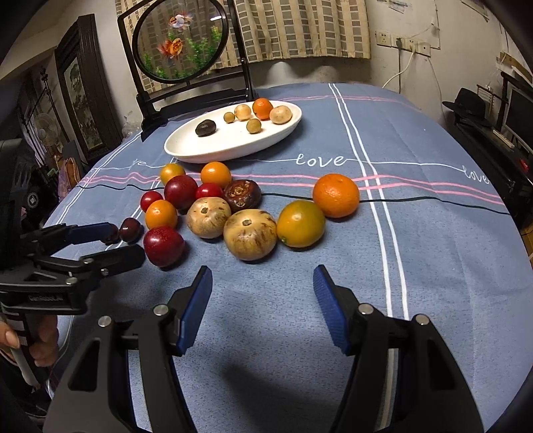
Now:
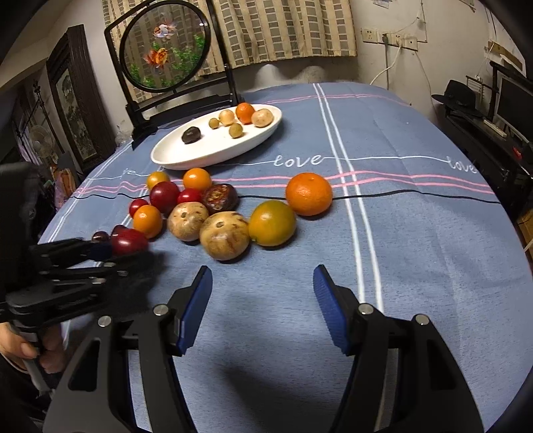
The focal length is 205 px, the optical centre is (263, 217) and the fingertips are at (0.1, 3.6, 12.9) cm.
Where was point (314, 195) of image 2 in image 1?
[344, 198]
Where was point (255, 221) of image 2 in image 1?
[285, 221]
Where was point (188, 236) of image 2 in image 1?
[209, 233]
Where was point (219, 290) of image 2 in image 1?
[244, 292]
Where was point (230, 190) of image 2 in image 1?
[253, 187]
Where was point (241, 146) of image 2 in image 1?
[260, 142]
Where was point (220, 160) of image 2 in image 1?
[238, 155]
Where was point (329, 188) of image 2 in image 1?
[357, 190]
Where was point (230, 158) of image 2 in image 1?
[249, 154]
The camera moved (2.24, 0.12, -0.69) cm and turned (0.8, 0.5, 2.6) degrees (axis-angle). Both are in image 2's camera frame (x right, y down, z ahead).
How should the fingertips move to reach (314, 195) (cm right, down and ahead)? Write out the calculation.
Same point in image 1: (344, 198)
Lens distortion: too large to triangulate
Estimated depth ≈ 17.4 cm
Right of the camera = (x − centre x) × depth / focal length = (314 − 263) × 17.4 / 205 = 4.3 cm
Down from the camera = (y − centre y) × depth / focal length = (195 − 217) × 17.4 / 205 = -1.9 cm
From the fingertips = (right, down, depth) − fingertips = (4.3, -1.9, 17.4) − (0.1, 3.6, 12.9) = (4.2, -5.5, 4.5) cm
Between the fingers? no
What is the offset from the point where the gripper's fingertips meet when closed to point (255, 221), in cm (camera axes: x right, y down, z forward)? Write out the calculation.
Same point in image 1: (285, 221)
Lens distortion: small
Corrected for the turn = (285, 221) rotated by (-0.8, -0.5, -2.6) degrees = (283, 223)
Shift in x = 283 − 255 = 28 px
Pixels from centre = 283 − 263 = 20 px
Depth = (focal length × move right − pixels from centre × move ahead) / shift = (205 × 2.24 − 20 × (-0.69)) / 28 = (459.2 − (-13.8)) / 28 = 473 / 28 = 16.9 cm
Right of the camera = (x − centre x) × depth / focal length = (255 − 263) × 16.9 / 205 = -0.7 cm
Down from the camera = (y − centre y) × depth / focal length = (221 − 217) × 16.9 / 205 = 0.3 cm
From the fingertips = (right, down, depth) − fingertips = (-0.7, 0.3, 16.9) − (0.1, 3.6, 12.9) = (-0.8, -3.3, 4.0) cm
Between the fingers? no
